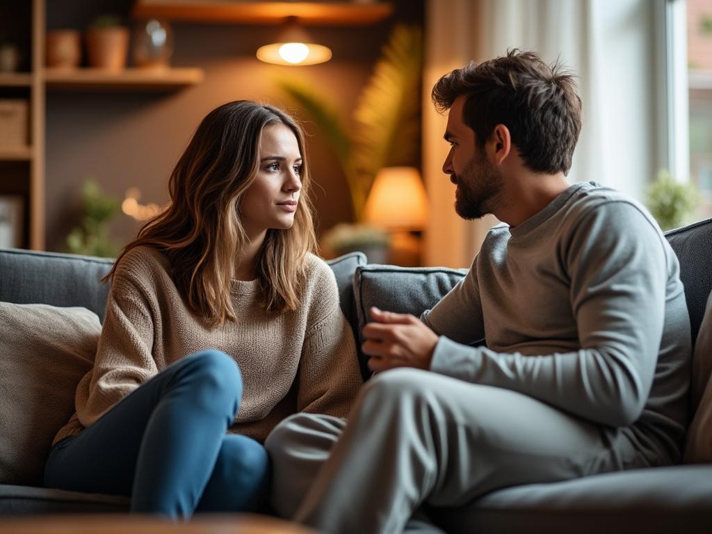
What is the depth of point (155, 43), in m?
4.559
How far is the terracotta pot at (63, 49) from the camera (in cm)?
446.5
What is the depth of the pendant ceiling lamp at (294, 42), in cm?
449.6
